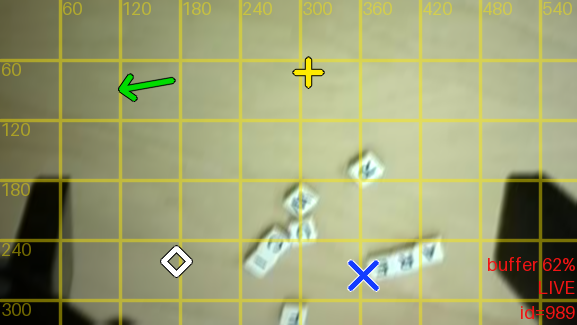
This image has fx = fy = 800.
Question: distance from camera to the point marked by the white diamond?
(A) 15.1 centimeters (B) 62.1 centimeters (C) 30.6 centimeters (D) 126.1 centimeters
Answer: B

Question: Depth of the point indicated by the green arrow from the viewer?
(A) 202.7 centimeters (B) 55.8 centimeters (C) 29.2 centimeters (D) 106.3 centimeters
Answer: B

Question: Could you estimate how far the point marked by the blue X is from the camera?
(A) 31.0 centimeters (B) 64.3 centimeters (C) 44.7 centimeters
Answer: B

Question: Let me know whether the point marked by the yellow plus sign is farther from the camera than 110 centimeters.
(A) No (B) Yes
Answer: A

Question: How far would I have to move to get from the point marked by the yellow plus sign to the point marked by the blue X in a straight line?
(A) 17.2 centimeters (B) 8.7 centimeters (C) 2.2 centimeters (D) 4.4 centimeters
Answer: A

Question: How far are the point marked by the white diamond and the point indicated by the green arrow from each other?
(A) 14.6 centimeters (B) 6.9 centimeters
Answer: A

